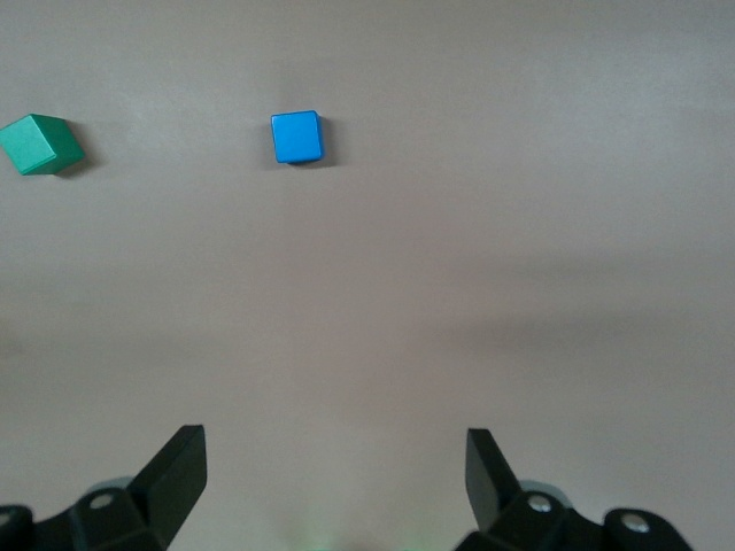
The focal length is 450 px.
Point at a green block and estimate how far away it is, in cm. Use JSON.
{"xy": [41, 144], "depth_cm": 46.9}
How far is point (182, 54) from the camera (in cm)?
49.9
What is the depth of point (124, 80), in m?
0.505
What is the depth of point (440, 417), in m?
0.603
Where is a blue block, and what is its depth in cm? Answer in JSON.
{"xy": [299, 137], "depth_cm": 47.2}
